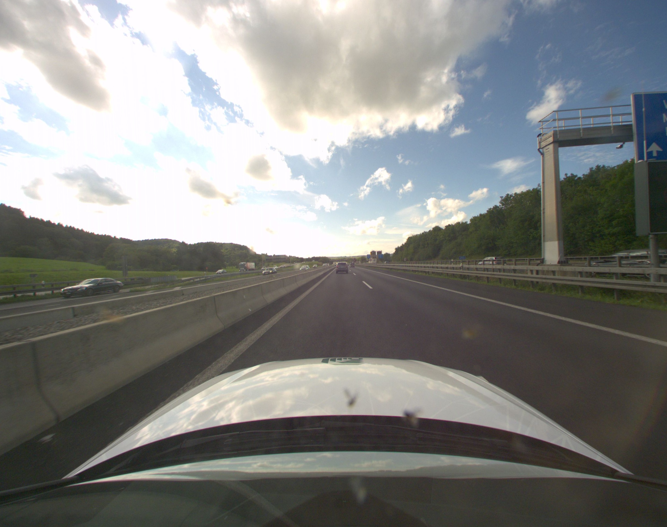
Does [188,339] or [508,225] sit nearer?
[188,339]

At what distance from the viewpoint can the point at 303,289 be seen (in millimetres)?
15294

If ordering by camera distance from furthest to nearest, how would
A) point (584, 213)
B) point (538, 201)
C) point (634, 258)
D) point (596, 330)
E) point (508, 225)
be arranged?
point (508, 225), point (538, 201), point (584, 213), point (634, 258), point (596, 330)

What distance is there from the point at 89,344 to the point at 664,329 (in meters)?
10.0

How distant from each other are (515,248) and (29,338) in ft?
178

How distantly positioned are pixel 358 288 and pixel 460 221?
74272 mm

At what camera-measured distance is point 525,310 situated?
7.38 m

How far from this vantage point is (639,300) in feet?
25.9

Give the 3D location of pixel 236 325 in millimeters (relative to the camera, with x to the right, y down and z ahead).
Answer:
(-2456, 1562, 6483)

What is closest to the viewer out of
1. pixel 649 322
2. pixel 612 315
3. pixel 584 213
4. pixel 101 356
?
pixel 101 356

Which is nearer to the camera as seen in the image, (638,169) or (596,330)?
(596,330)

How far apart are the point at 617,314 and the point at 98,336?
36.1 ft

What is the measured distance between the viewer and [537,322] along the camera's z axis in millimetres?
5949

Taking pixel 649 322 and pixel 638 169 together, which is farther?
pixel 638 169

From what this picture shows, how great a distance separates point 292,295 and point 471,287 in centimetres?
988

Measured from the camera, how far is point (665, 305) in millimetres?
7162

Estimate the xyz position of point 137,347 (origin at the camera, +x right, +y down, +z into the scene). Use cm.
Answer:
(-279, 118, 366)

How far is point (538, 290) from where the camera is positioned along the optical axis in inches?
468

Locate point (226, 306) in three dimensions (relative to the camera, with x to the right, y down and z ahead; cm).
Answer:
(-276, 109, 662)

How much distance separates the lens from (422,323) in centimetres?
618

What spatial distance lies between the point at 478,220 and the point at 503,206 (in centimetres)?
1926

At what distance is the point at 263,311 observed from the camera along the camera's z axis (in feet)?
27.4

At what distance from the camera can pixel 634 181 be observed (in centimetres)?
852
